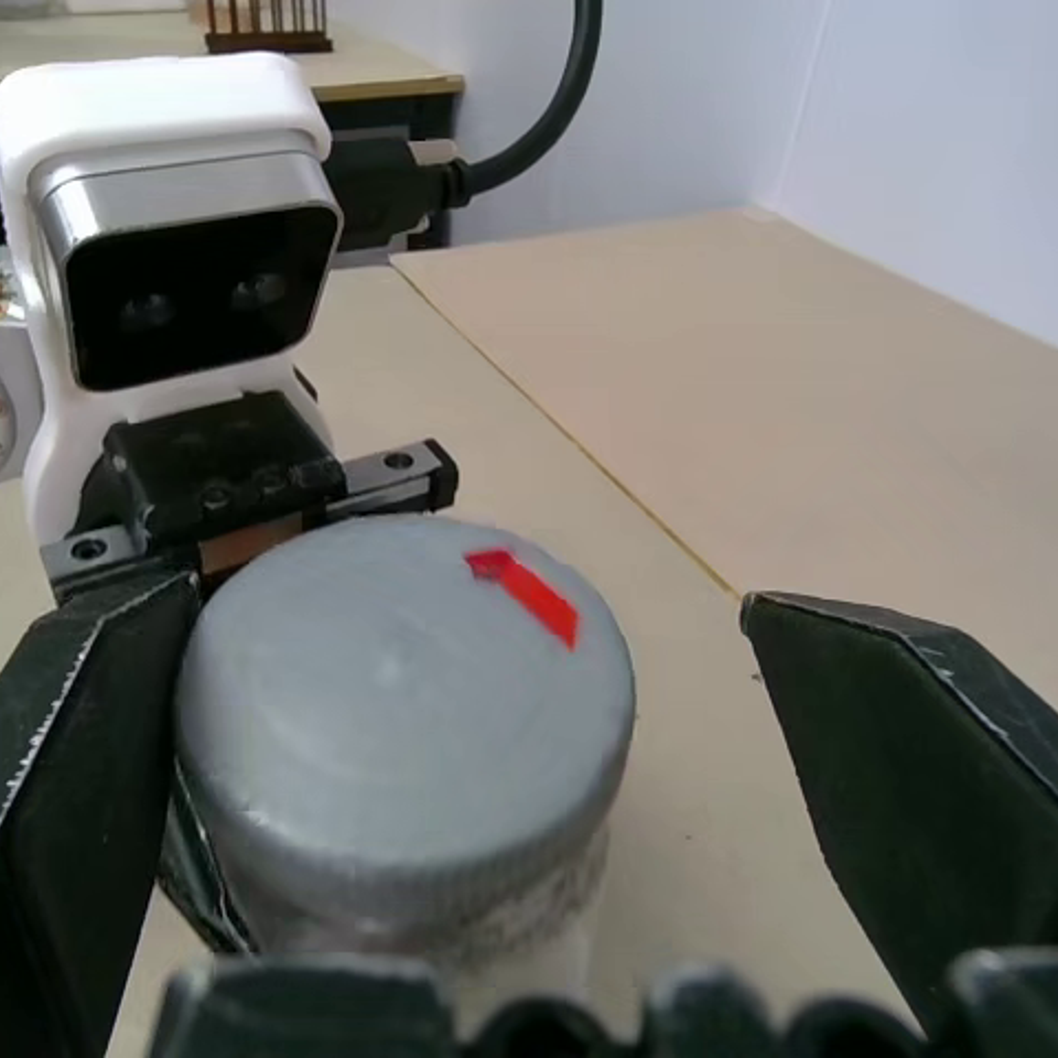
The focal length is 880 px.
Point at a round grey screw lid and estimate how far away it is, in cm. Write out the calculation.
Position in the image: (397, 743)
Edge pixels: (177, 720), (633, 720)
Apparent size = 633 - 177 = 456 px
Real size ~ 4.5 cm
Distance = focal length * real size / apparent size = 880 * 4.5 / 456 = 8.7 cm
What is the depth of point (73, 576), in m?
0.133
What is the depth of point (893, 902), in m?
0.075
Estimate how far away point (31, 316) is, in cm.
13.4
